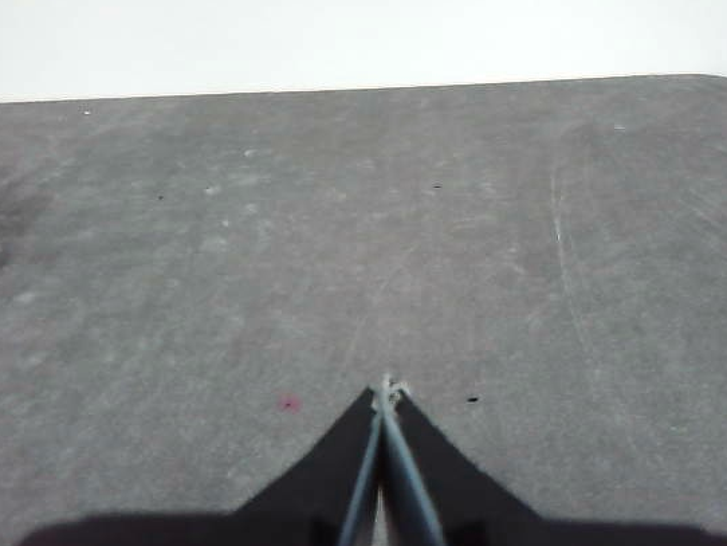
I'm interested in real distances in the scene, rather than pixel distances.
Query: I want to know how far the point at x=24, y=219 is from the point at x=259, y=169.
Result: 0.187 m
Query: I want to know how far the point at x=432, y=183 is from the point at x=105, y=133.
Result: 0.356 m
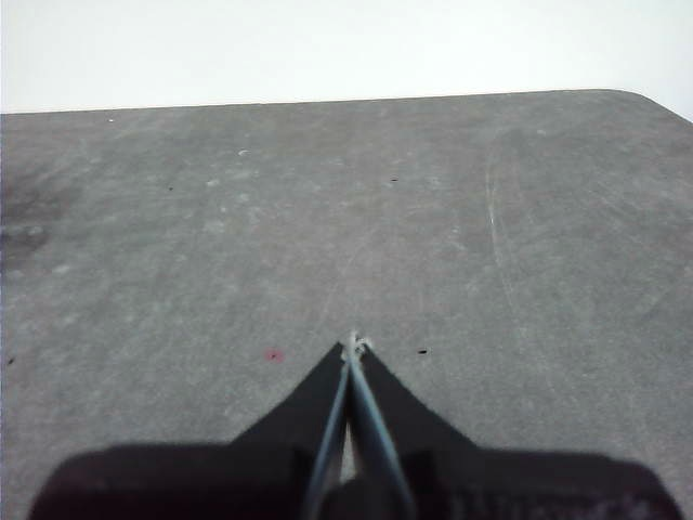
Query: I want to know how far the point at x=369, y=299 is from the point at x=325, y=264.
Result: 0.054 m
Query: I want to know how far the point at x=577, y=400 is from the point at x=572, y=372.
Result: 0.020 m
